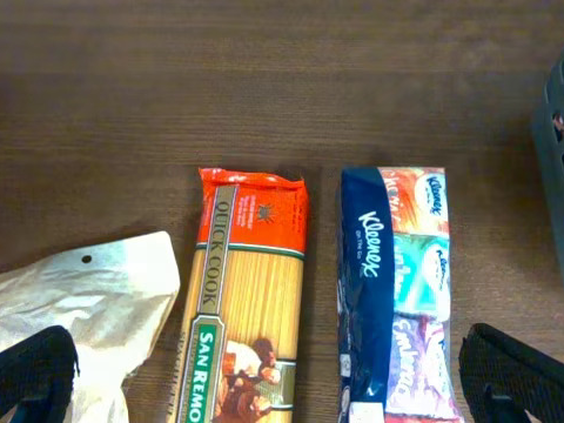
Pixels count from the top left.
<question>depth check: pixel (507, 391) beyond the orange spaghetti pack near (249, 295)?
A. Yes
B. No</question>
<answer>B</answer>
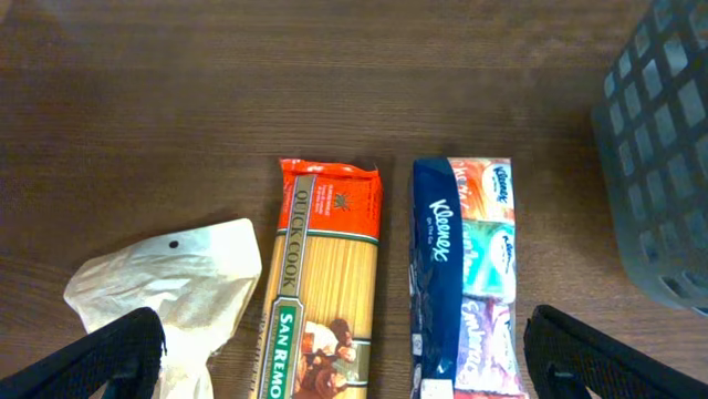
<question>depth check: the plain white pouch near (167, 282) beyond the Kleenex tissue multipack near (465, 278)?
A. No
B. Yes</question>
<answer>B</answer>
